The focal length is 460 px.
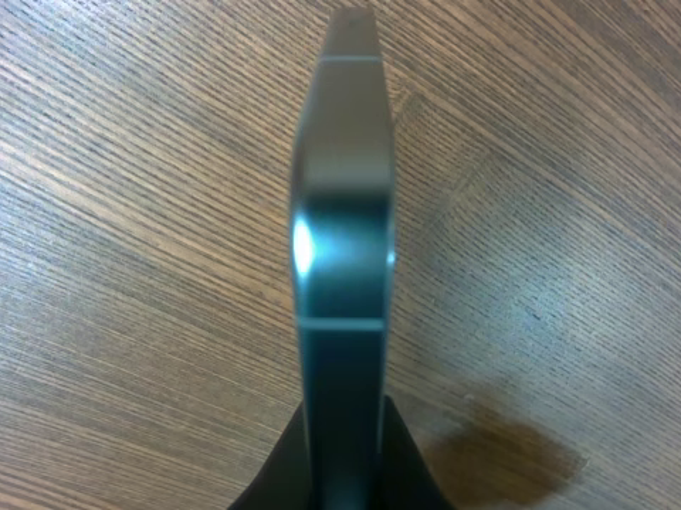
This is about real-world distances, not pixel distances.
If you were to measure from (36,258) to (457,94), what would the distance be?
15.9cm

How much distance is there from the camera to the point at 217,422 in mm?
198

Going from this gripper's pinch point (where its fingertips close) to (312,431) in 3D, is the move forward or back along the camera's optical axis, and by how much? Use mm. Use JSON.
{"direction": "back", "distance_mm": 36}

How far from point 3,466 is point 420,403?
0.18 metres

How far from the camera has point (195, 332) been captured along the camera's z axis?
18.1 centimetres

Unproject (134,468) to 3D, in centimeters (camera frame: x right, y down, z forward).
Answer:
(-9.1, 9.4, 20.3)

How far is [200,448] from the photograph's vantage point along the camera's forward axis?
0.20 m

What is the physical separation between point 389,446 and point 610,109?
0.515 feet

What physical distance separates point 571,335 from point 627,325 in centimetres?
2.7

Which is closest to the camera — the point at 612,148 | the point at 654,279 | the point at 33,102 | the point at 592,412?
the point at 33,102

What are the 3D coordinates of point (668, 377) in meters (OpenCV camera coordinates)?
(0.159, 0.060, 0.217)

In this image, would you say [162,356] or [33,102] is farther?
[162,356]

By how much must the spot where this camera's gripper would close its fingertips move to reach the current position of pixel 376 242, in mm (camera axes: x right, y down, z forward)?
(3, -35, -49)

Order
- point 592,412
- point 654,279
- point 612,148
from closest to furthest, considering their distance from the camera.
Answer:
point 612,148, point 654,279, point 592,412

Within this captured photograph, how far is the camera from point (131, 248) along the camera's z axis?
16.7cm

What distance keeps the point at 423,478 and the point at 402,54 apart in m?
0.13

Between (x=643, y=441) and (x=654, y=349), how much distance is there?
58mm

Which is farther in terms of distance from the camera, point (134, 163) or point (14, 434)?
point (14, 434)

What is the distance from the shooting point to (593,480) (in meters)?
0.24

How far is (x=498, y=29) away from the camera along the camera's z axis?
0.15m

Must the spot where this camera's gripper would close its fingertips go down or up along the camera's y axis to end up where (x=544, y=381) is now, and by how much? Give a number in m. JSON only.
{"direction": "down", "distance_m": 0.025}

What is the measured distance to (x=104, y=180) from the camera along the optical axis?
157mm

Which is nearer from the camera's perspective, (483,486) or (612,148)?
(612,148)

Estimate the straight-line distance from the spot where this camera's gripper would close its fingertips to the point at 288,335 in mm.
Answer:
94

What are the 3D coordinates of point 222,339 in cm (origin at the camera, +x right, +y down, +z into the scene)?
(-4.7, 3.4, 18.4)

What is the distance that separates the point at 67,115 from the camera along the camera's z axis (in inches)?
5.84

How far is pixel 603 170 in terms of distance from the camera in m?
0.17
